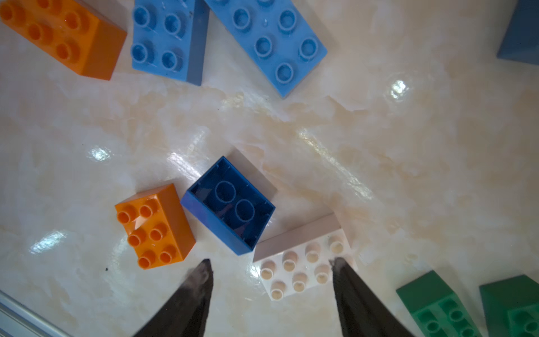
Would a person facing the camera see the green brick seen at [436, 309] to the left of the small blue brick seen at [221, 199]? Yes
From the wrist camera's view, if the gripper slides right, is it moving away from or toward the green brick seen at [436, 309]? Toward
